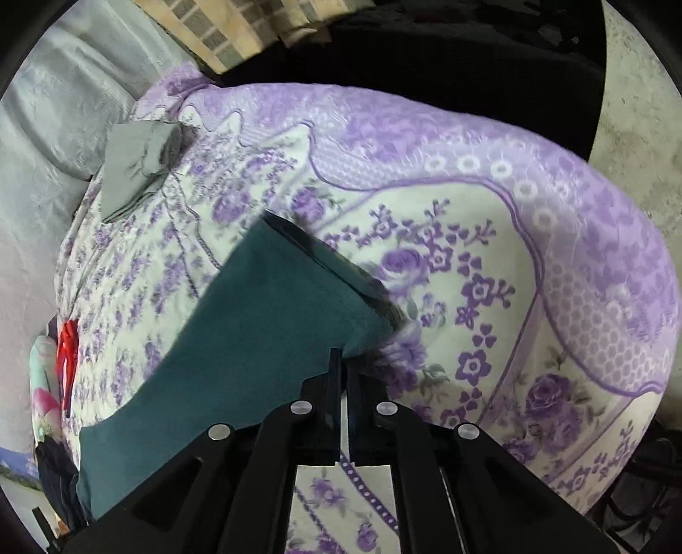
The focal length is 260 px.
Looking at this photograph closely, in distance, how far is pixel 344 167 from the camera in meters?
0.181

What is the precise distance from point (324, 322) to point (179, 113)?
1.935ft

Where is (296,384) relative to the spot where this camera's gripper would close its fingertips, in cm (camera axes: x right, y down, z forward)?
(-2.5, 1.3, 0.2)

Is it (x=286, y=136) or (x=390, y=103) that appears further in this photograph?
(x=286, y=136)

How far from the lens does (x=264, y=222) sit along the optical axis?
0.183 metres

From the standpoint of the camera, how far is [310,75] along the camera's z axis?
0.841 feet

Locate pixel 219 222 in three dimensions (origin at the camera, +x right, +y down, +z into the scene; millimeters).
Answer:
(-116, -63, 222)

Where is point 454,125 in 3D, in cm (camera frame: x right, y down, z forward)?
(7.8, -11.5, 14.7)

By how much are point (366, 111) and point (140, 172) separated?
17.77 inches

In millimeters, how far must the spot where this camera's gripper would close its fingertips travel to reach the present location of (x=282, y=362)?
36

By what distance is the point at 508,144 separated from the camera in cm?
12.4

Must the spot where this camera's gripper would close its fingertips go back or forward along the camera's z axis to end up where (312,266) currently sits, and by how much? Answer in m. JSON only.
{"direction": "forward", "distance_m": 0.026}

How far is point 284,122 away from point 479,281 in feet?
0.873

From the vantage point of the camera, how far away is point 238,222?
8.19 inches

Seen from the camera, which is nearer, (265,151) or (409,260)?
(409,260)

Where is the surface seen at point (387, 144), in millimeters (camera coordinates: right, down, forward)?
(32, -106, 170)

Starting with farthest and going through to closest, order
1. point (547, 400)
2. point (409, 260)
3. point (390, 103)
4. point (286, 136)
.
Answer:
point (286, 136) → point (390, 103) → point (409, 260) → point (547, 400)

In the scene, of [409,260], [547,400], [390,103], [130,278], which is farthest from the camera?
[130,278]

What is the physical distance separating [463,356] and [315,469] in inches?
3.51

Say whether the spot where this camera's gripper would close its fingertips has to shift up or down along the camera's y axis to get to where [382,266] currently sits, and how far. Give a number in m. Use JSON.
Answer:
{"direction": "up", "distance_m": 0.049}

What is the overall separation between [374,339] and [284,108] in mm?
293

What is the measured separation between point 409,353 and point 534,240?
0.285 ft

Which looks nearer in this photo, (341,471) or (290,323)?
(341,471)

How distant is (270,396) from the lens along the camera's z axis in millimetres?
135

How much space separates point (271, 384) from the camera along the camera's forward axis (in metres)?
0.138

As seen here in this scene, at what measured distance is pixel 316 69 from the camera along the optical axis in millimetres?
248

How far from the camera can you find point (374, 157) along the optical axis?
0.171 m
